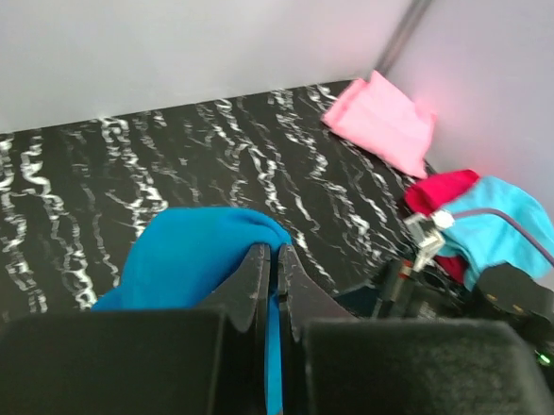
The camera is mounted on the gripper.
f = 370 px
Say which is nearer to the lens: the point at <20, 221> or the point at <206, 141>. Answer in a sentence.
Checking the point at <20, 221> against the point at <206, 141>, the one with less depth is the point at <20, 221>.
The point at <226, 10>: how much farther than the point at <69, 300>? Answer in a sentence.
Compared with the point at <69, 300>, the point at <226, 10> is farther from the lens by 11.0 cm.
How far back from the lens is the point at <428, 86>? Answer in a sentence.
The z-distance from the camera to the point at <428, 86> is 81.7 cm.
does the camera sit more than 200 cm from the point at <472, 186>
No
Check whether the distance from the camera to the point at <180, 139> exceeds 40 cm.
Yes
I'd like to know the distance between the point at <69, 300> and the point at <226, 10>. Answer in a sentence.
Going straight from the point at <69, 300> to the point at <226, 10> covers 48.2 cm.
